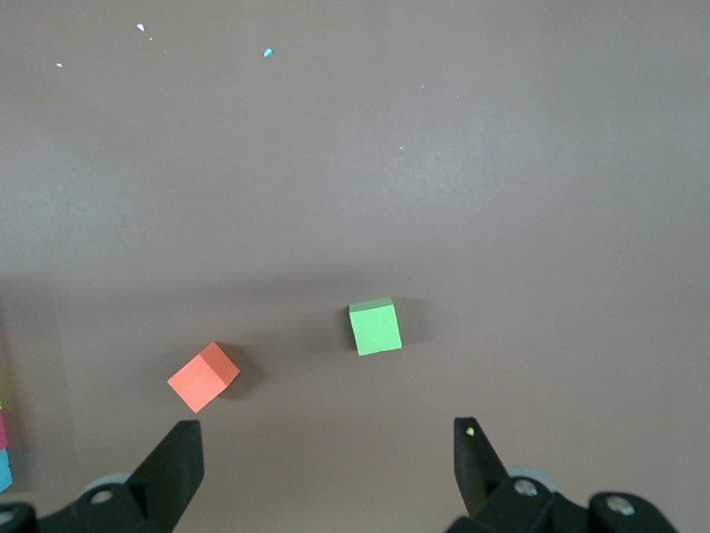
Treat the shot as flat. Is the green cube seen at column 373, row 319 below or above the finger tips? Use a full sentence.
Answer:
The green cube seen at column 373, row 319 appears above the finger tips in the shot.
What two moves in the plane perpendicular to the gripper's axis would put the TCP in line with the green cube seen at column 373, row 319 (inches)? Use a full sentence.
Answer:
The sideways and vertical offset from the gripper's axis to the green cube seen at column 373, row 319 is 1.4 in right and 2.1 in down.
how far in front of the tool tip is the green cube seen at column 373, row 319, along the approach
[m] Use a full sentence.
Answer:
Depth-wise, along the approach, the green cube seen at column 373, row 319 lies in front of the fingers by 0.395 m.
